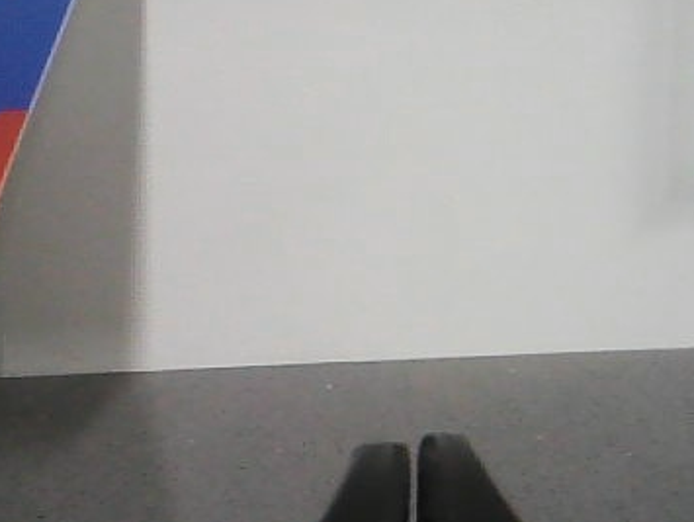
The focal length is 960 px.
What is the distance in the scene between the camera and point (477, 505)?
0.317 feet

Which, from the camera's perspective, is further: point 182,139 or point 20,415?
point 182,139

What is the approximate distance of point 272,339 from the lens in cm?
72.2

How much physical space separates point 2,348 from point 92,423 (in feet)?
0.51

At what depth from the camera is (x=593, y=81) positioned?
0.67m

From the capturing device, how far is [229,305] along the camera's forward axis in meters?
0.72

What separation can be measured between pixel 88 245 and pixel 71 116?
9.3 centimetres

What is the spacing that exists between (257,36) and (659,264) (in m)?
0.33

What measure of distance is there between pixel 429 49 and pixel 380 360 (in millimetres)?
224

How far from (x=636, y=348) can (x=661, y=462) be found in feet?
0.60

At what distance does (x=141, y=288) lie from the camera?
723 mm

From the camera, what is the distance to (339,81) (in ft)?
2.25

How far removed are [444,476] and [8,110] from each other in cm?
42.4

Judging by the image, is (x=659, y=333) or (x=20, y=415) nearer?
(x=20, y=415)

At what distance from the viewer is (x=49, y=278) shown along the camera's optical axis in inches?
28.52

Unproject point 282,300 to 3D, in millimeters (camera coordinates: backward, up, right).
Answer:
(-717, -29, -47)

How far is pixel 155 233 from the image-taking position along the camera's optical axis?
71.4cm

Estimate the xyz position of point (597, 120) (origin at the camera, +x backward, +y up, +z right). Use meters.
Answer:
(-0.675, 0.100, 0.177)

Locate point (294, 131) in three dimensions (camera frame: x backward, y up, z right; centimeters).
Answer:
(-69.3, 9.2, -3.8)

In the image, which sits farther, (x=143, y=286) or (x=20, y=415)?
(x=143, y=286)

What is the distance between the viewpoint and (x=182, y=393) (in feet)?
2.17
